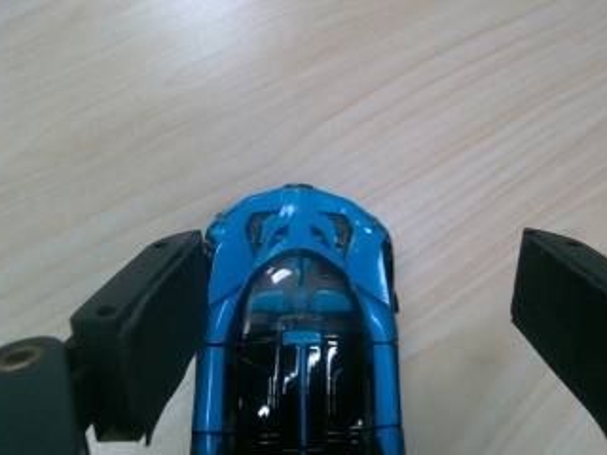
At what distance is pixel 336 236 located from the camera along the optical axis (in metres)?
0.15

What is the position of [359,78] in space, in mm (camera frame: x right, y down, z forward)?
(28, -75, 207)

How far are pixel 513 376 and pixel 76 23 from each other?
25.5 cm

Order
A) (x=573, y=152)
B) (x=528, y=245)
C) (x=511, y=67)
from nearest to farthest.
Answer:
(x=528, y=245) → (x=573, y=152) → (x=511, y=67)

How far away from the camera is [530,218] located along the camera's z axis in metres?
0.18

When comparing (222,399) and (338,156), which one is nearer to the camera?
(222,399)

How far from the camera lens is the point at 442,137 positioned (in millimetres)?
195

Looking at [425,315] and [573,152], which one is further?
[573,152]

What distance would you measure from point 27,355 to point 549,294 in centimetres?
9.1

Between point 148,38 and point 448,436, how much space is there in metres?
0.22

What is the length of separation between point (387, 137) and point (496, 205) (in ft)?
0.19

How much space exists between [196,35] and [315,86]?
2.64 inches

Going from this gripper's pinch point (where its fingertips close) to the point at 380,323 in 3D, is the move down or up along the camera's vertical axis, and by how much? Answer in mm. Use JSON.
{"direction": "down", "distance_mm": 24}

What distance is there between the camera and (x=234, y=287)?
136 mm

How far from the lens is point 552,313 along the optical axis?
7.8 centimetres

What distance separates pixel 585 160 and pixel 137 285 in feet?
0.70

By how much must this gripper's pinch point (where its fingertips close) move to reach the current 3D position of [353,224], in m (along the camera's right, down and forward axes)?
(0.004, -0.009, 0.037)

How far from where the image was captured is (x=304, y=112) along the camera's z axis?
0.20 m

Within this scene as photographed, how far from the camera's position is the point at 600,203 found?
0.611 ft

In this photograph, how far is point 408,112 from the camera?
200mm

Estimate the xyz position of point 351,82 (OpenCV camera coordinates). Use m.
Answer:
(0.024, -0.073, 0.205)

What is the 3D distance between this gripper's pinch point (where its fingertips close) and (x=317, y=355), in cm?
3.4

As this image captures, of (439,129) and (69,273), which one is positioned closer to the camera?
(69,273)

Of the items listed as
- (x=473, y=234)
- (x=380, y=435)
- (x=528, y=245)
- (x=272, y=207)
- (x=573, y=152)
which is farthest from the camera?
(x=573, y=152)

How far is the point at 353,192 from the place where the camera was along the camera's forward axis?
180 mm

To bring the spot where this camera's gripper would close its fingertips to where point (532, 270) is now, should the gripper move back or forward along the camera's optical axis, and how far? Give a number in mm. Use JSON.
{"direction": "back", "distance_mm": 30}

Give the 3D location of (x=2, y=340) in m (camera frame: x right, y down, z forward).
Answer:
(-0.105, 0.040, 0.148)
